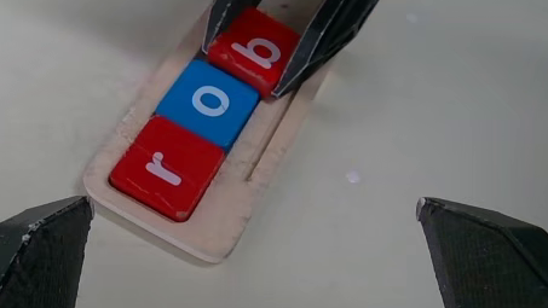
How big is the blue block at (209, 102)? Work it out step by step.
Real size ~ 3.2 cm
Edges: (175, 84), (246, 122)
Size in the image = sqrt((246 - 175)**2 + (122 - 84)**2) = 81 px
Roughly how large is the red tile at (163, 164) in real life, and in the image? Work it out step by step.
Real size ~ 3.2 cm
Edges: (131, 146), (205, 189)
Size in the image = sqrt((205 - 131)**2 + (189 - 146)**2) = 86 px
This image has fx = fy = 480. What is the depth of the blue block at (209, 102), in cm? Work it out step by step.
Depth = focal length * real size / size in the image = 480 * 3.2 / 81 = 19.0 cm
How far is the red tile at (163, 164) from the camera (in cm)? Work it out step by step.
Depth = focal length * real size / size in the image = 480 * 3.2 / 86 = 17.9 cm
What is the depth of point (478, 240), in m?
0.081
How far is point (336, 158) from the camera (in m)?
0.188
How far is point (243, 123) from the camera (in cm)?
18.6
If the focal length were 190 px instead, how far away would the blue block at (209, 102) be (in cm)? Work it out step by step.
Depth = focal length * real size / size in the image = 190 * 3.2 / 81 = 7.5 cm
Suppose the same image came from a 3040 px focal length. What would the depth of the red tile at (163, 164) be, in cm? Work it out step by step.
Depth = focal length * real size / size in the image = 3040 * 3.2 / 86 = 113.1 cm
